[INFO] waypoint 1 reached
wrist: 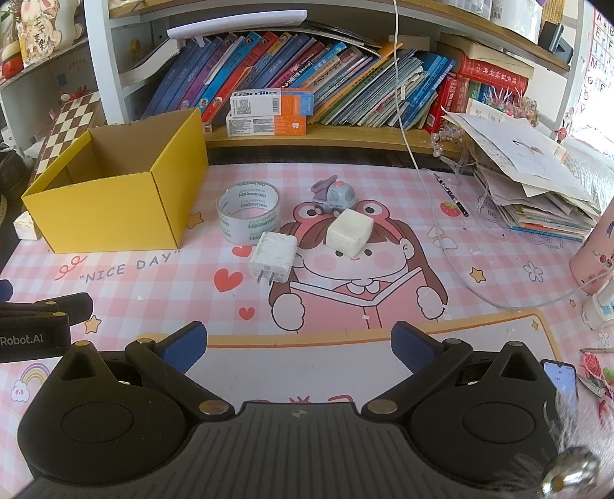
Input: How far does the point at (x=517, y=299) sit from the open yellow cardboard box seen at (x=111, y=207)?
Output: 54.0 cm
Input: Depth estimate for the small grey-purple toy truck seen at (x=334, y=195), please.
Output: 37.2 cm
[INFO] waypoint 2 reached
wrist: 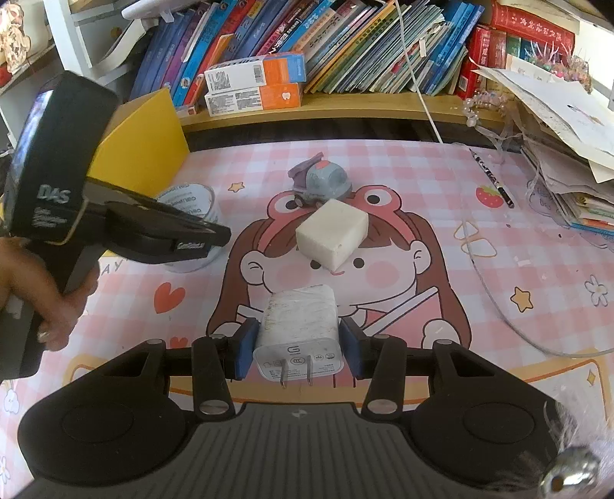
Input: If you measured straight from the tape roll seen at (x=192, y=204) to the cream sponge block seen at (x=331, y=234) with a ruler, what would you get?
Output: 14.5 cm
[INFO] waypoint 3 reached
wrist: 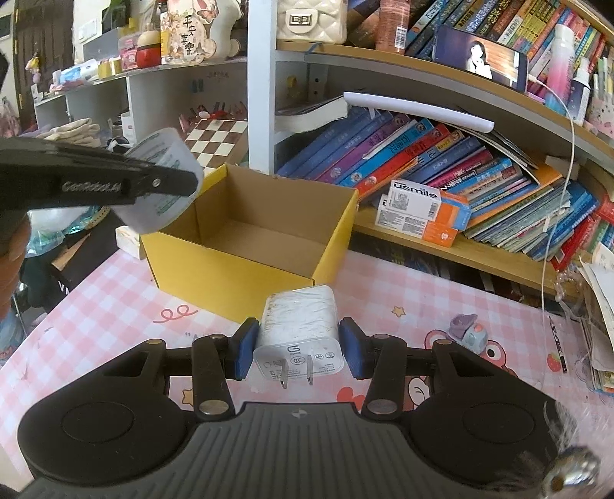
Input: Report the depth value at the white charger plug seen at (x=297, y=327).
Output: 12.9 cm
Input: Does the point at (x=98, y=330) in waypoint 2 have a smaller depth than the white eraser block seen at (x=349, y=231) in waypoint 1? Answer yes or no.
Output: Yes
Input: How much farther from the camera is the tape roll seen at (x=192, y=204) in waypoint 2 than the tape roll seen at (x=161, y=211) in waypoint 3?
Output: 7.7 cm
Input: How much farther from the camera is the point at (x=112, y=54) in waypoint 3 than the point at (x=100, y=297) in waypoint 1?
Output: 34.2 cm
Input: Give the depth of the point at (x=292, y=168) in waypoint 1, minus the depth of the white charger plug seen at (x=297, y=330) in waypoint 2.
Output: 36.6 cm
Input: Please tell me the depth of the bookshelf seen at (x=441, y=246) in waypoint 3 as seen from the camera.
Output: 46.1 cm
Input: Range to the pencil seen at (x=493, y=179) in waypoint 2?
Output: 29.5 cm
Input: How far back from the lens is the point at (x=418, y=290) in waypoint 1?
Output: 31.7 cm
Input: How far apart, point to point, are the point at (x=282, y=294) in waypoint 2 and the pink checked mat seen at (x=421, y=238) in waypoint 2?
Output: 16.5 cm
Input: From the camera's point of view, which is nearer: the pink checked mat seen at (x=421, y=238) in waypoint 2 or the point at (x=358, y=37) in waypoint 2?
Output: The pink checked mat seen at (x=421, y=238) in waypoint 2
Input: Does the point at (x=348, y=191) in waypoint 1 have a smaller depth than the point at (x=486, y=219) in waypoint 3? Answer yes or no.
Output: Yes
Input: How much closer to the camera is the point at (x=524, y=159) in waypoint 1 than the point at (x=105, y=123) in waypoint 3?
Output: 48.4 cm
